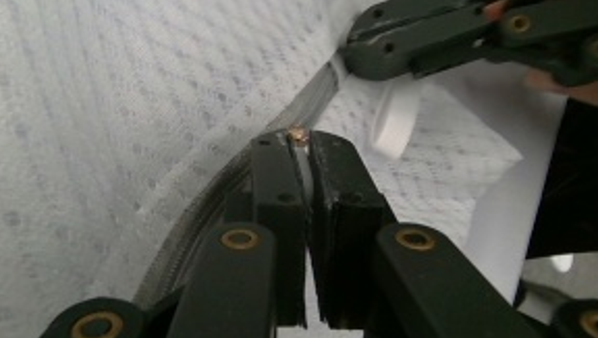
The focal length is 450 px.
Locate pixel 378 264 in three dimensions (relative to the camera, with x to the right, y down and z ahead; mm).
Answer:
(12, 15, 71)

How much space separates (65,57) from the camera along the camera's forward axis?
0.312ft

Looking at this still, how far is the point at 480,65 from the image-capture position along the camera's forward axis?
21.4 cm

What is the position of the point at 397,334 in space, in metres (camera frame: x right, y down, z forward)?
(0.015, 0.026, 0.072)

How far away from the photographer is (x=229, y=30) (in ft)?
0.412

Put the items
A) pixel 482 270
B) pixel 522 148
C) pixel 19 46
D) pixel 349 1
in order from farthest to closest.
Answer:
pixel 522 148
pixel 482 270
pixel 349 1
pixel 19 46

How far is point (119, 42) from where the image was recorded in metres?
0.104

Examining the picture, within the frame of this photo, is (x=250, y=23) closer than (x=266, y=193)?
No

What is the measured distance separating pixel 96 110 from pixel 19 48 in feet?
0.066

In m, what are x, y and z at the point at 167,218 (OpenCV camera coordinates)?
(-0.029, 0.011, 0.095)

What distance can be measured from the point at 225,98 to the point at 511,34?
0.083 meters

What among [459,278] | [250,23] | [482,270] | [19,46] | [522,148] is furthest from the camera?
[522,148]

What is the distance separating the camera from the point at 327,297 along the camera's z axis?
81mm

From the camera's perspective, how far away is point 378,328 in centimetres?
7.6

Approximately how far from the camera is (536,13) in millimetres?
131

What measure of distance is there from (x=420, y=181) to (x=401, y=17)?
55mm

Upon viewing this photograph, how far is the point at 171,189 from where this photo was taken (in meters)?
0.100

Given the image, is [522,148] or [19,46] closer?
[19,46]

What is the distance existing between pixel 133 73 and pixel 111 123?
0.014 meters

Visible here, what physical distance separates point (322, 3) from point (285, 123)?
47 mm

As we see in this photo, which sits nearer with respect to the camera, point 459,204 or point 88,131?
point 88,131

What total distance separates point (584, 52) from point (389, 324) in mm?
102

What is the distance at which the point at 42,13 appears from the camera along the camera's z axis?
93 millimetres
